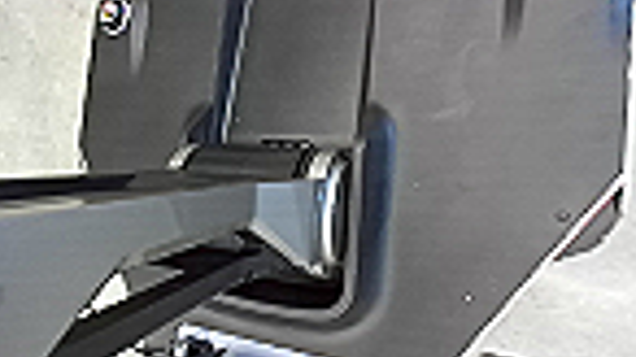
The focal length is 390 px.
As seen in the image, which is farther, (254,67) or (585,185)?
(254,67)

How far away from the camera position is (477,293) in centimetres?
36.1

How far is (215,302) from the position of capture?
45.6cm

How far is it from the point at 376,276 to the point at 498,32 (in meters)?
0.26

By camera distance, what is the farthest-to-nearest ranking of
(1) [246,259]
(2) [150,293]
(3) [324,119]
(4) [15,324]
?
(3) [324,119], (1) [246,259], (2) [150,293], (4) [15,324]

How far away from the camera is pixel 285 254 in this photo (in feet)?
0.98

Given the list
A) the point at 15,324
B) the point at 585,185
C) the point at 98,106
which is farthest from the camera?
the point at 98,106

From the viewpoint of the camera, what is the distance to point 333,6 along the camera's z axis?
1.583 ft

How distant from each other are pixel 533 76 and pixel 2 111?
122.3 cm

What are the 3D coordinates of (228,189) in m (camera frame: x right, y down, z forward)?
(-0.052, 0.006, 0.226)

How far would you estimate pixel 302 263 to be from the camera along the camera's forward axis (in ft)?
1.04

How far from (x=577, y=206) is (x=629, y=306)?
33.8 centimetres

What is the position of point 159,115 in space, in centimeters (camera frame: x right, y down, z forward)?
(-20.9, -8.3, 50.8)

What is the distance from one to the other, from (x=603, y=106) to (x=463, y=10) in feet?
0.49

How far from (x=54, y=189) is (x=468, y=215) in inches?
12.85

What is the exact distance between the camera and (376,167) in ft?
1.29

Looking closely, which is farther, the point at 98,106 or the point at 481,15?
the point at 98,106

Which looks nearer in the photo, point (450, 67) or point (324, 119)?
point (450, 67)

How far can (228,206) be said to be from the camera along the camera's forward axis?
8.85 inches

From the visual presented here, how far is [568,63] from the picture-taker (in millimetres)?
361

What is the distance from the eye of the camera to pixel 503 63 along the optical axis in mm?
378

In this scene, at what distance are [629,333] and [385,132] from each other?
1.560ft

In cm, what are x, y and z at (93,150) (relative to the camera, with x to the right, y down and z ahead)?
(-32.0, -4.0, 54.7)
